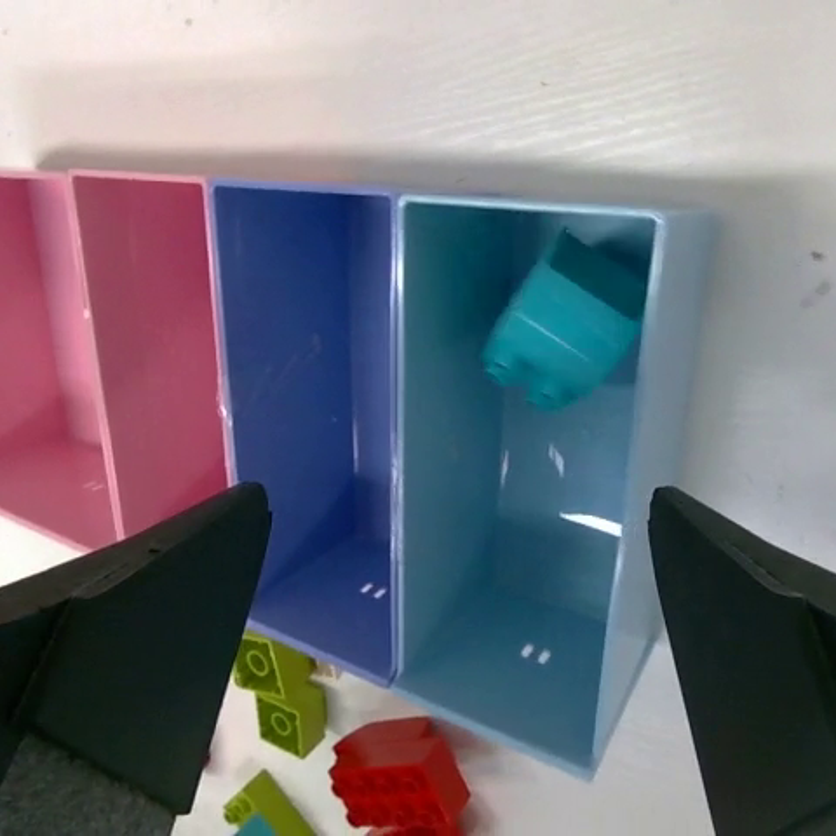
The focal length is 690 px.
Q: width check, the tilted teal brick vs 2 cm: is it wider
Reply YES or NO.
A: YES
Q: Depth check: which is nearer the camera, the light blue bin or the tilted teal brick?
A: The tilted teal brick
Q: Taking depth into account, what's the distance between the light blue bin at pixel x=502, y=593 and the tilted teal brick at pixel x=558, y=323 in centimeters? No need to be exact.
A: 14 cm
